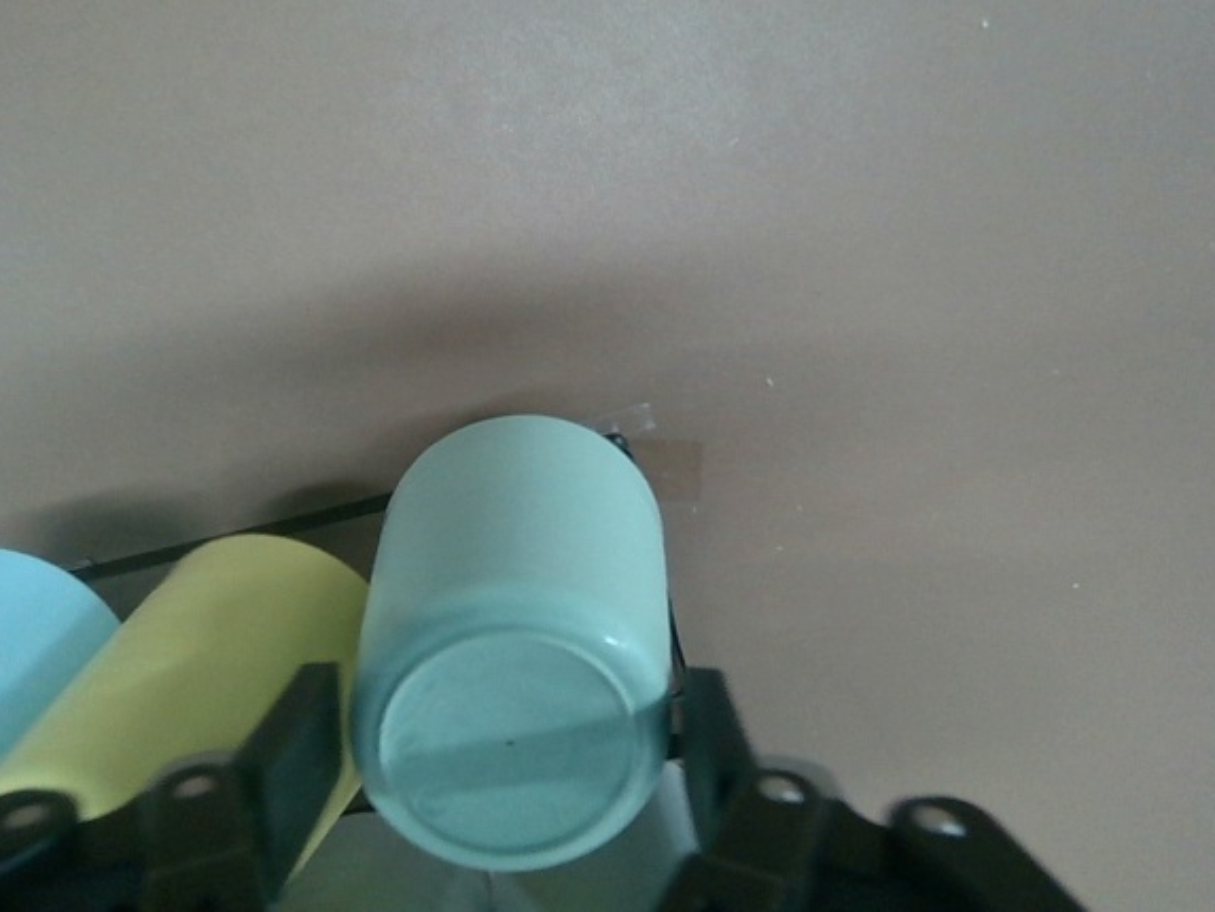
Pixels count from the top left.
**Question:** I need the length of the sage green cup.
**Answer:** ~100mm

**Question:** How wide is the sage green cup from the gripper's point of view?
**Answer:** ~56mm

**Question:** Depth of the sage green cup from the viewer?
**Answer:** ~136mm

